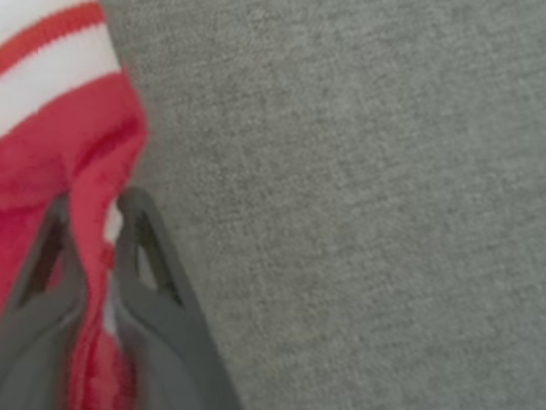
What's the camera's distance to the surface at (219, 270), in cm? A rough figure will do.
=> 12 centimetres
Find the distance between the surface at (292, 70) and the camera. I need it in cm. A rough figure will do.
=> 13 centimetres
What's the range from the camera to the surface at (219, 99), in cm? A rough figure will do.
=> 12 centimetres
